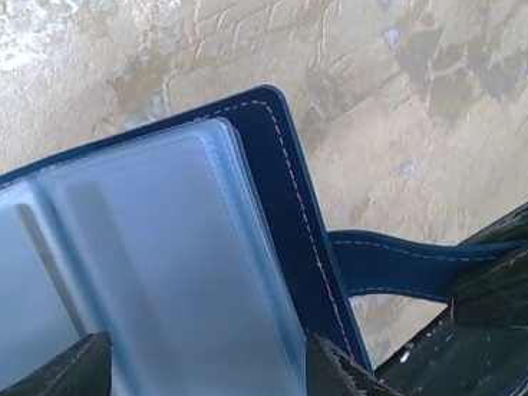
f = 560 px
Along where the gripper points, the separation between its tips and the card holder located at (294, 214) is 2 cm.
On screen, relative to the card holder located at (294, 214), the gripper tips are lower.
